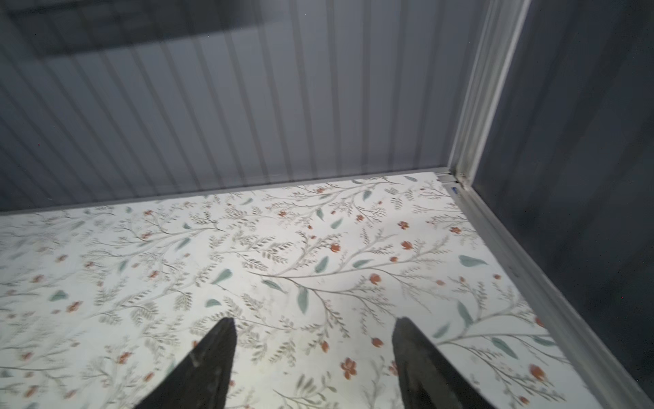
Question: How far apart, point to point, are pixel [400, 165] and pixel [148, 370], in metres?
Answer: 0.519 metres

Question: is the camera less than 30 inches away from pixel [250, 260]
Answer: yes

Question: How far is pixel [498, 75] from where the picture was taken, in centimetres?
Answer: 37.0 centimetres

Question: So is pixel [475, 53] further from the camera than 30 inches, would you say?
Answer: no

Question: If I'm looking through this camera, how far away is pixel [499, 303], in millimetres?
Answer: 263 millimetres

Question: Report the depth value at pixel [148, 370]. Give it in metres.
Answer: 0.258 metres

